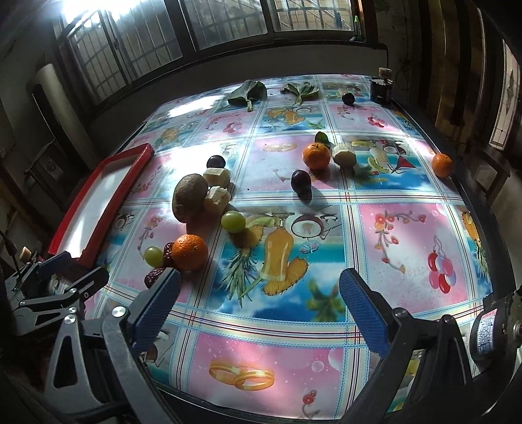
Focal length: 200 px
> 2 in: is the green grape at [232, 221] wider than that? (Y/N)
N
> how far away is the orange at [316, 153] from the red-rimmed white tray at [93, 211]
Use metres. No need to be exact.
0.45 m
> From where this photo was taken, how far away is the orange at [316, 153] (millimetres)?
237 mm
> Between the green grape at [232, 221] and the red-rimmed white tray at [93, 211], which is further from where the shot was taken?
the red-rimmed white tray
